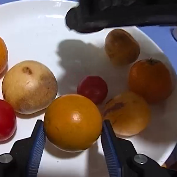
what depth is the orange fruit at (72, 122) at
Answer in m. -> 0.100 m
Would the orange fruit at (72, 122) go between two walls 0.022 m apart? -> no
